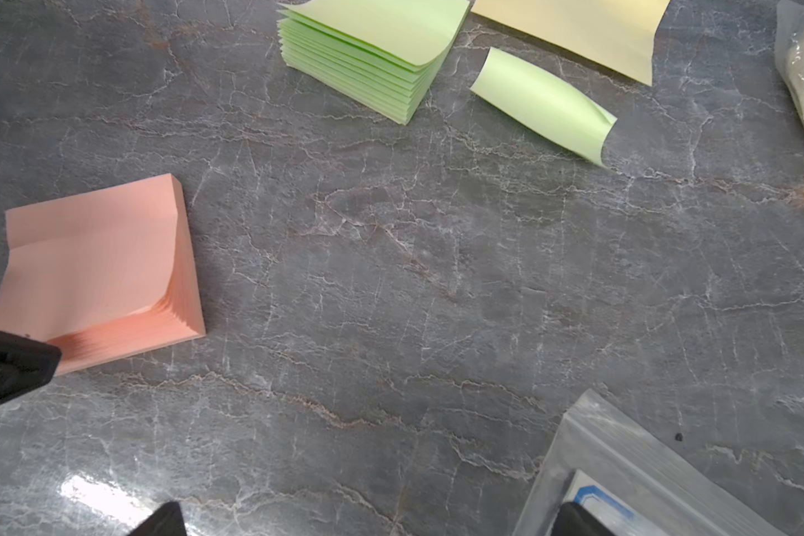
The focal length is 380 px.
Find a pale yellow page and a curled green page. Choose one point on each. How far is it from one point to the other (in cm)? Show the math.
Pale yellow page: at (600, 23), depth ≈ 22.2 cm
Curled green page: at (515, 85), depth ≈ 20.8 cm
Gap in the image plane ≈ 7.0 cm
Depth gap = 22.2 − 20.8 = 1.4 cm
Total distance = √(gap in the image plane² + depth gap²) = √(7.0² + 1.4²) = 7.1 cm
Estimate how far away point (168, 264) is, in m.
0.160
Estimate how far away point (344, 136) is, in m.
0.206
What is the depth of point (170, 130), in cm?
20.6
